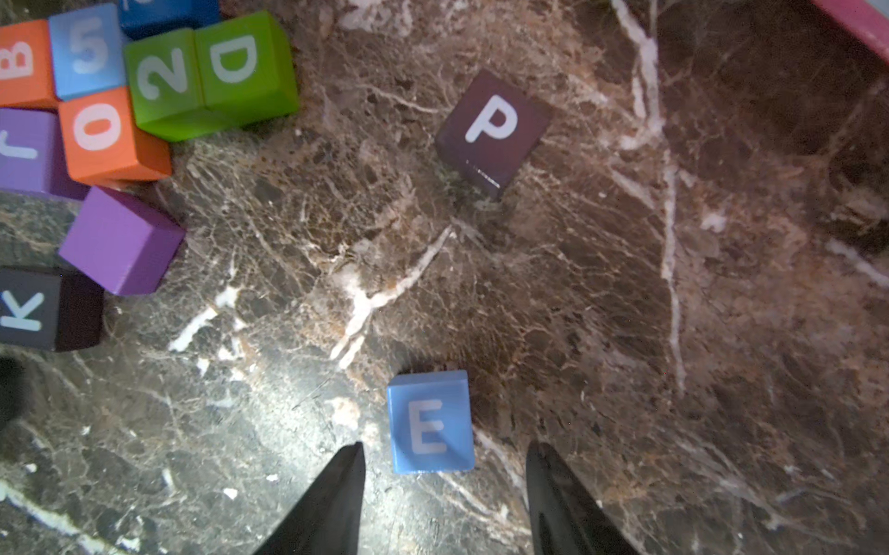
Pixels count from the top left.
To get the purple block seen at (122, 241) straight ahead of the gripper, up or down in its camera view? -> Up, in the camera frame.
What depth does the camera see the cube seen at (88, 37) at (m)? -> It's about 0.121m away.
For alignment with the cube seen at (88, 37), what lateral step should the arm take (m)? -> Around 0.138m left.
